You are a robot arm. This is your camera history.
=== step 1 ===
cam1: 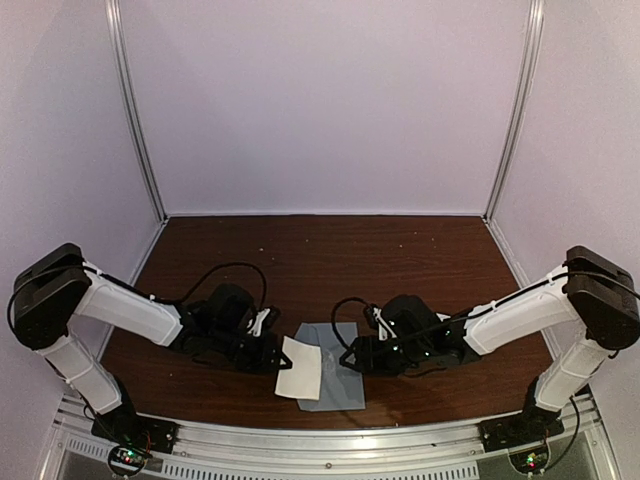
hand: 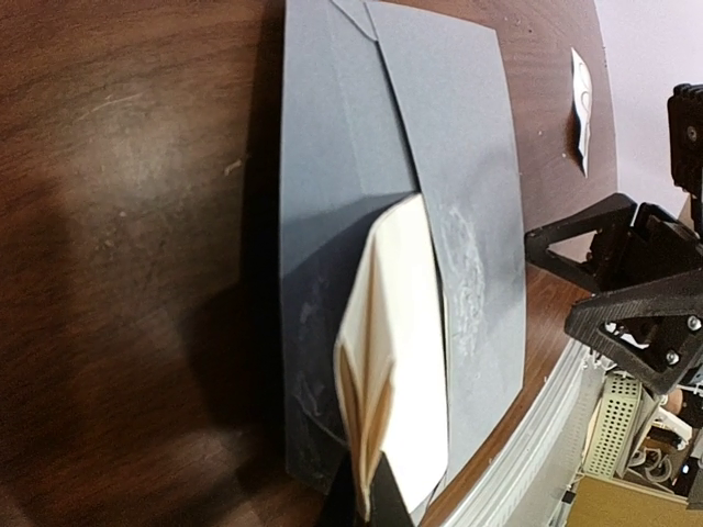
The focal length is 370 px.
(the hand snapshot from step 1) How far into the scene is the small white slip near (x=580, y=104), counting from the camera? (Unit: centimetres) roughly 27.1 cm
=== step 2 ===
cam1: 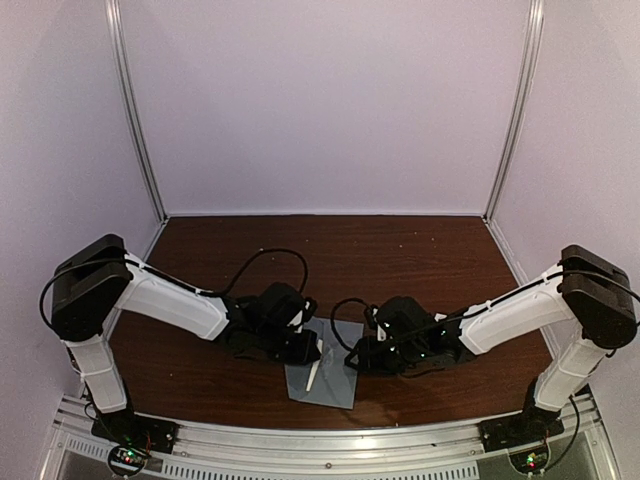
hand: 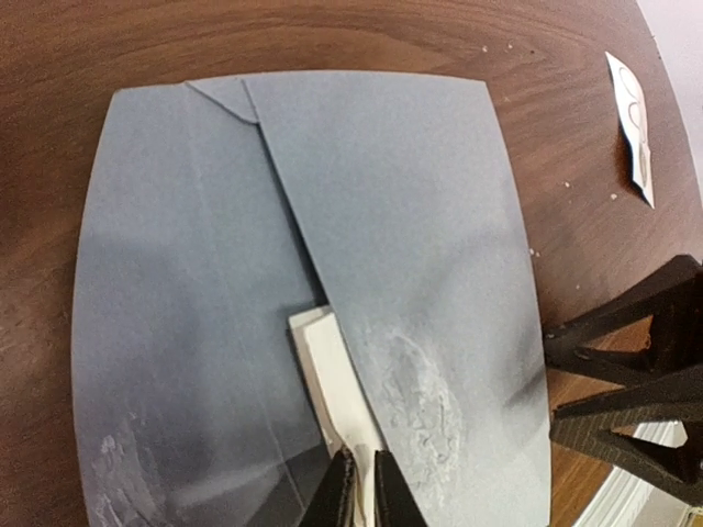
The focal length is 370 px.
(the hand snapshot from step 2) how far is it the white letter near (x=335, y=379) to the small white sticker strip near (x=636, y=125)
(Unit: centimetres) roughly 27.5 cm
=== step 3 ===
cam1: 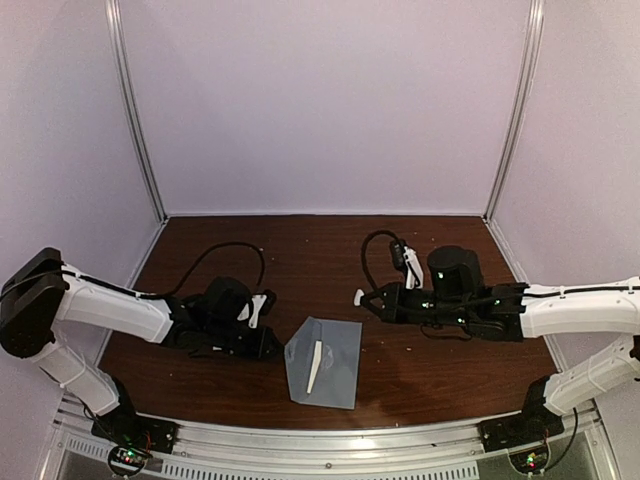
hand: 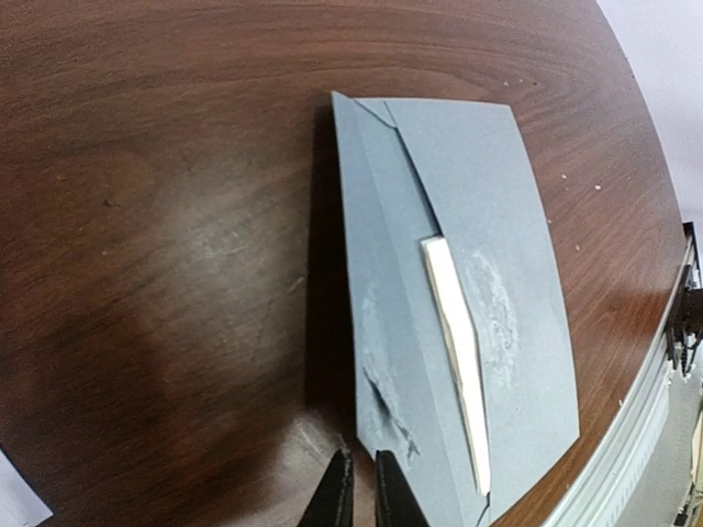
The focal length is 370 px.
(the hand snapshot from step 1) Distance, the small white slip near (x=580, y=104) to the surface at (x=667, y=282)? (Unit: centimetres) roughly 22.5 cm
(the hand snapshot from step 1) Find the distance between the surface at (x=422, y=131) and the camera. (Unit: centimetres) roughly 11.8 cm
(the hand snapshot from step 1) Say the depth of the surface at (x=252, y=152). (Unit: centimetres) roughly 8.0 cm
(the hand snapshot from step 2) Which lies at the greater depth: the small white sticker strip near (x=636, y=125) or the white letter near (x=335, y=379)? the small white sticker strip
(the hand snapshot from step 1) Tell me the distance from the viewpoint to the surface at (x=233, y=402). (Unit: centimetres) roughly 8.4 cm
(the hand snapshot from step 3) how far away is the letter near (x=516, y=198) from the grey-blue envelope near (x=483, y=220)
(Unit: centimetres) roughly 3.4 cm
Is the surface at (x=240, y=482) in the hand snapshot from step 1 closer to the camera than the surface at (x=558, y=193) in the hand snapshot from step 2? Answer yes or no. yes
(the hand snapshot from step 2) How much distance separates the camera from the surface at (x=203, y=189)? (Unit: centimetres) roughly 8.1 cm
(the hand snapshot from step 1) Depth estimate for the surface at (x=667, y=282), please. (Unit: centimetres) roughly 12.5 cm
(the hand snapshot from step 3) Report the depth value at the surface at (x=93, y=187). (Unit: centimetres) roughly 9.2 cm
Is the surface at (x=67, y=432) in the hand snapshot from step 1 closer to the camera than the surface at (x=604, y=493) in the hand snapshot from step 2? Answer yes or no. yes
